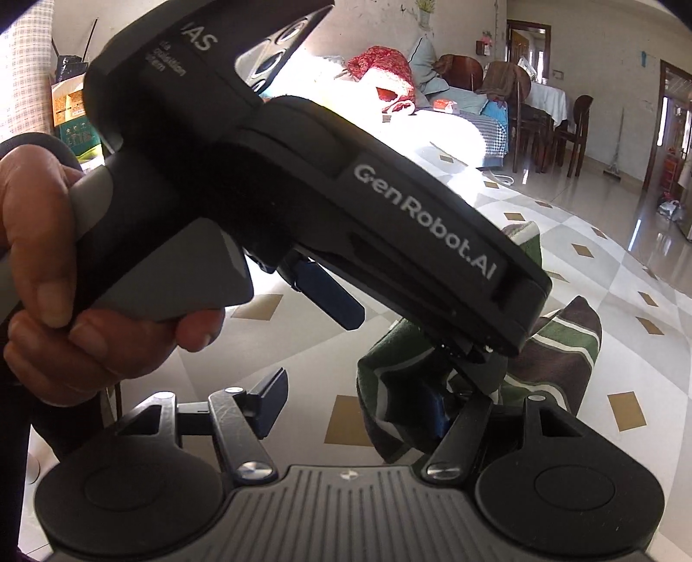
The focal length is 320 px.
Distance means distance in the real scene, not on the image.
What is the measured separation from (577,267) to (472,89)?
83.77 inches

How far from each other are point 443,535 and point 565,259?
1.897 ft

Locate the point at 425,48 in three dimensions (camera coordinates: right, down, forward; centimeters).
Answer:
(55.1, -180.4, 174.0)

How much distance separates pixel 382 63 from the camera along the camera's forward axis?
1.289 metres

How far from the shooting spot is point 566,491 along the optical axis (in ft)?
0.140

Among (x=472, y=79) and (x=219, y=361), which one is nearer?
(x=219, y=361)

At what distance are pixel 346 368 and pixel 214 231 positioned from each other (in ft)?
0.611

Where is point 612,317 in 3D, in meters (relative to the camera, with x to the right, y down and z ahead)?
(0.334, 0.022, 0.307)

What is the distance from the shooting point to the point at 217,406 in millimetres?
82

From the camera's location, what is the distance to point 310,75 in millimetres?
786

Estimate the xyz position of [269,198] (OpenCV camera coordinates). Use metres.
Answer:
(-0.017, -0.022, 0.066)

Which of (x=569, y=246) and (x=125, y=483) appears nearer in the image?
(x=125, y=483)

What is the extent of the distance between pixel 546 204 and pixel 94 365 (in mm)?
919

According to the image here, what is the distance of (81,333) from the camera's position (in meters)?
0.073

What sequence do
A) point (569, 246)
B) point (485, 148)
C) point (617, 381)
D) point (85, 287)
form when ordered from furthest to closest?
point (485, 148), point (569, 246), point (617, 381), point (85, 287)

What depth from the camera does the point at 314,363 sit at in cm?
26.1

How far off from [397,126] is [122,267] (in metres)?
1.150

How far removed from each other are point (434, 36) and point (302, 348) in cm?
270.8

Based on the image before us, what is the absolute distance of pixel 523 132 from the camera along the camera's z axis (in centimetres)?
198.0

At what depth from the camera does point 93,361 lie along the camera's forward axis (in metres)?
0.080

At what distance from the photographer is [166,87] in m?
0.051

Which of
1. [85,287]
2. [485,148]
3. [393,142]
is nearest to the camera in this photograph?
[85,287]
